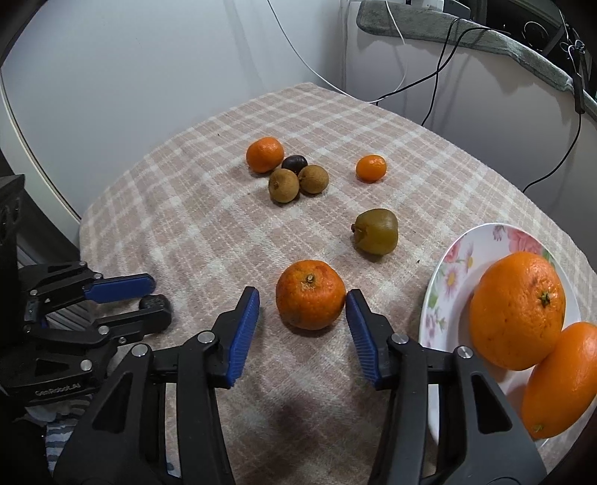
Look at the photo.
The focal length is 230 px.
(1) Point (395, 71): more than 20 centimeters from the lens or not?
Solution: yes
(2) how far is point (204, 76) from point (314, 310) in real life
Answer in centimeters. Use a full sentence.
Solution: The distance separating point (314, 310) and point (204, 76) is roughly 36.3 centimeters.
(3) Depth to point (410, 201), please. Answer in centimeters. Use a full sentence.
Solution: Point (410, 201) lies at roughly 18.7 centimeters from the camera.
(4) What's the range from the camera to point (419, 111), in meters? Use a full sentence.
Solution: From the lens, point (419, 111) is about 0.382 meters away.
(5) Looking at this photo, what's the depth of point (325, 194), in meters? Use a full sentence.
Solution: The z-distance from the camera to point (325, 194) is 0.198 meters.
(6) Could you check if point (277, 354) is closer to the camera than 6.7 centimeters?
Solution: no
